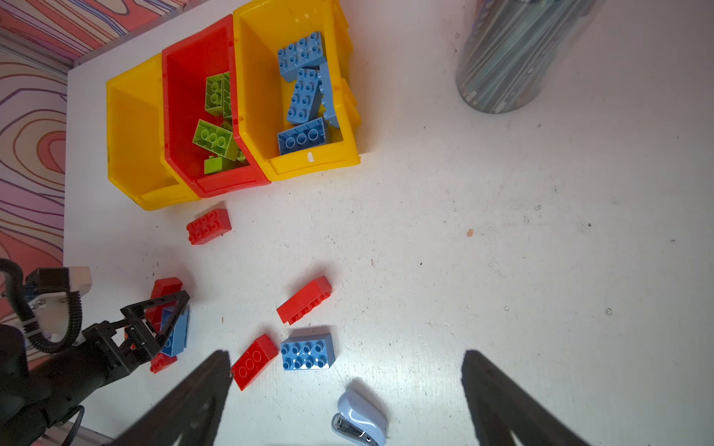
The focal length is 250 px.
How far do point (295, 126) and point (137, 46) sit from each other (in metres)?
0.406

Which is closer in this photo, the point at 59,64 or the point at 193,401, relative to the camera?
the point at 193,401

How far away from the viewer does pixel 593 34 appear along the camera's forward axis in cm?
23.3

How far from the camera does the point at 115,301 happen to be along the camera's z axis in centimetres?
47.1

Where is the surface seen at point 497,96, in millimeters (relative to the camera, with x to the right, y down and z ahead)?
(145, -110, 233)

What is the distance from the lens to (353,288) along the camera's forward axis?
0.305m

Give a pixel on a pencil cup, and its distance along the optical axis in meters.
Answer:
(510, 53), 0.186 meters

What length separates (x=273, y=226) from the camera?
351mm

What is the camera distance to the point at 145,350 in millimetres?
301

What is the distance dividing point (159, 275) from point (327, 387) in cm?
33.3

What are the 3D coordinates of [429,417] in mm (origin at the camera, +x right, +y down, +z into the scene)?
(94, 197, 269)

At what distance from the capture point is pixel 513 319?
0.245 meters

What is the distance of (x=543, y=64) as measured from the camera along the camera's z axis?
0.195 m

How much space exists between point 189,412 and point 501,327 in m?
0.273

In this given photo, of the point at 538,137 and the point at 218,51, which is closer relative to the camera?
the point at 538,137

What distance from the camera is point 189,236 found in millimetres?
375

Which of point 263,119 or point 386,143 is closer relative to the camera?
point 386,143

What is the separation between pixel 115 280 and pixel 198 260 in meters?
0.218
